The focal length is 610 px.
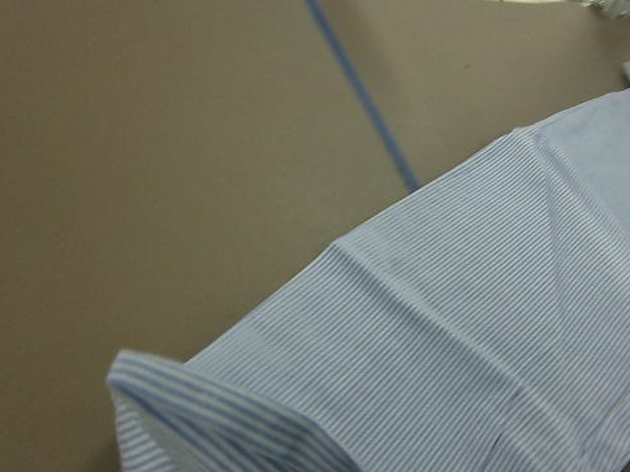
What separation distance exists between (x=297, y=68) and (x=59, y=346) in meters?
0.277

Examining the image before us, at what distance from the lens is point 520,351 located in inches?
13.21

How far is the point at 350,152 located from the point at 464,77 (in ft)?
0.545

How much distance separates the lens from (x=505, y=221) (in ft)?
1.333

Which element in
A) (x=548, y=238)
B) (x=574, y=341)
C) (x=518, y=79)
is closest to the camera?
(x=574, y=341)

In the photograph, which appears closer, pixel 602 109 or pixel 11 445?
pixel 11 445

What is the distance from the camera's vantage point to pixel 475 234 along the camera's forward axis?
389 mm

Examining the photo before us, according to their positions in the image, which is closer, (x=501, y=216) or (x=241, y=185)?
(x=241, y=185)

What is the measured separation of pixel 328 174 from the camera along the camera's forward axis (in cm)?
39.2

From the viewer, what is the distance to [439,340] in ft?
1.070

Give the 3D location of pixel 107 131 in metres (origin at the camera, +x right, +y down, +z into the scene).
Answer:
(-0.124, -0.063, 0.367)

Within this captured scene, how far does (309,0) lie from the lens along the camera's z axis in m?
0.531

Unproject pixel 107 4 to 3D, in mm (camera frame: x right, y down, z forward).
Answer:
(-153, -172, 450)

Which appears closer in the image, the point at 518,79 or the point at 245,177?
the point at 245,177

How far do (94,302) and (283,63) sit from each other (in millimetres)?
247

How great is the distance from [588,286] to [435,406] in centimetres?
15.4

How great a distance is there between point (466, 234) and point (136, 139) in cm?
21.4

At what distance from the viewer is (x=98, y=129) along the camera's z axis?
1.204 ft

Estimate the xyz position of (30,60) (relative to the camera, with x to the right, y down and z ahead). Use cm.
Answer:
(-18.1, -11.2, 39.1)

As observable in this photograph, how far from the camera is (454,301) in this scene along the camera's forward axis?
0.348 m

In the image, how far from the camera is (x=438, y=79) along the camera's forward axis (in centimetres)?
50.2

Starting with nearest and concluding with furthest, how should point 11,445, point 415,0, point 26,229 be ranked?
point 11,445 → point 26,229 → point 415,0

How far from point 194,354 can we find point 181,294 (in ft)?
0.112
